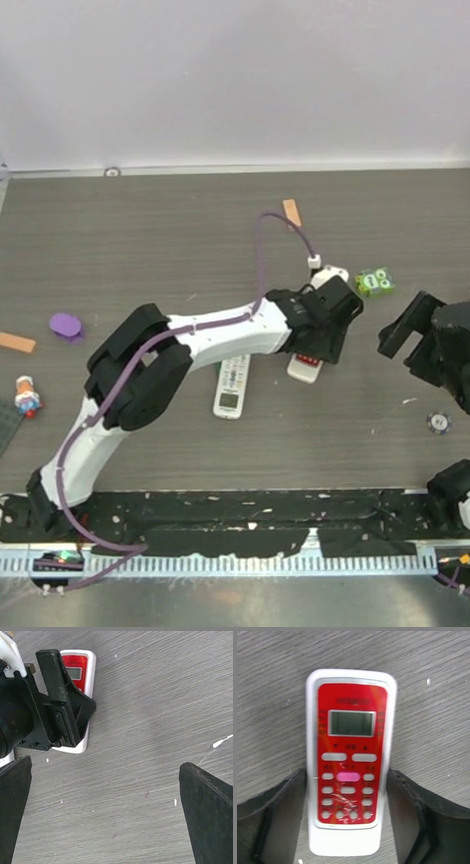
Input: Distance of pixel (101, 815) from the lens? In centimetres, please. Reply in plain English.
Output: Pixel (101, 815) is at a depth of 37.3 cm.
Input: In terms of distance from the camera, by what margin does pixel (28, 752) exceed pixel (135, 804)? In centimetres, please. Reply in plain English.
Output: Pixel (28, 752) sits deeper in the scene than pixel (135, 804), by 5.9 cm.
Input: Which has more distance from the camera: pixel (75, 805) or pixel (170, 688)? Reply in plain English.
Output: When pixel (170, 688) and pixel (75, 805) are compared by camera distance, the farther is pixel (75, 805).
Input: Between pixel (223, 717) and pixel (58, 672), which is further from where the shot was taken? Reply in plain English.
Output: Comparing pixel (223, 717) and pixel (58, 672), the more distant object is pixel (223, 717).
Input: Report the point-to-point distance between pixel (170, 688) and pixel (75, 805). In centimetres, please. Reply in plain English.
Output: The estimated distance from pixel (75, 805) to pixel (170, 688) is 20.1 cm.
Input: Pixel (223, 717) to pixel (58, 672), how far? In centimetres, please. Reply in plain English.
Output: Taking depth into account, pixel (223, 717) and pixel (58, 672) are 18.3 cm apart.
